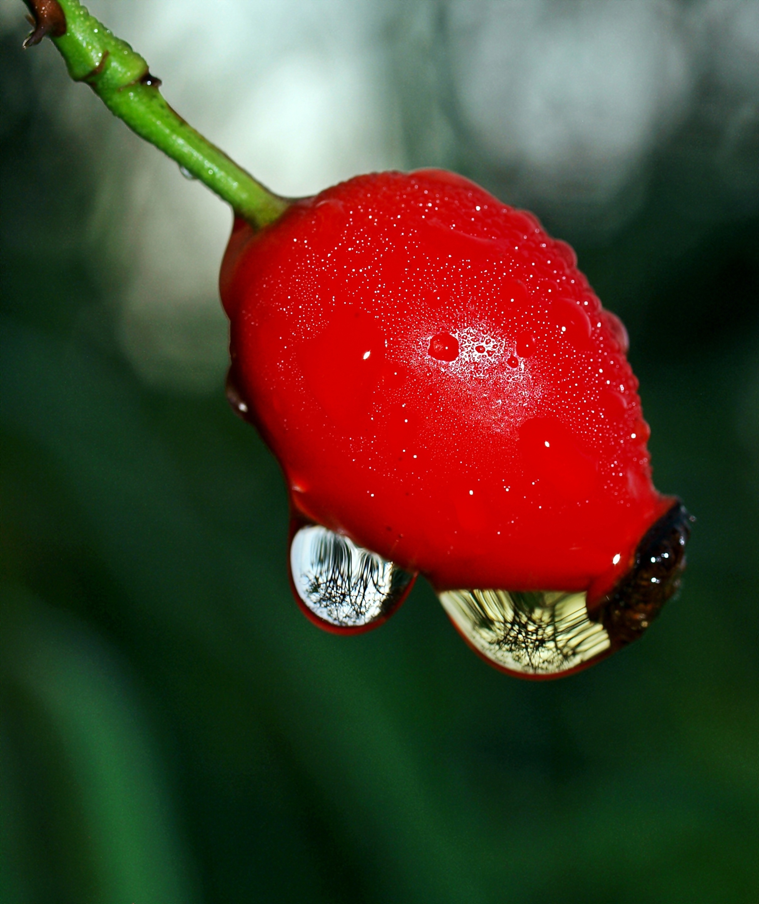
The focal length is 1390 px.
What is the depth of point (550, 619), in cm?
4.4
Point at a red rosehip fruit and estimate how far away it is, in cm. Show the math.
Position in the image: (452, 419)
Edges: (296, 203), (611, 651)
Apparent span = sqrt((611 - 296)**2 + (651 - 203)**2) = 548 px
Physical span ~ 1.7 cm
Depth = focal length * physical span / apparent span = 1390 * 1.7 / 548 = 4.3 cm
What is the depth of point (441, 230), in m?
0.043
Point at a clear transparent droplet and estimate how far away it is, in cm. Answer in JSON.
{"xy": [528, 628], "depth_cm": 4.4}
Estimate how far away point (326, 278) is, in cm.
4.3
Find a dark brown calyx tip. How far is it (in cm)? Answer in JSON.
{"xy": [648, 578], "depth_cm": 4.3}
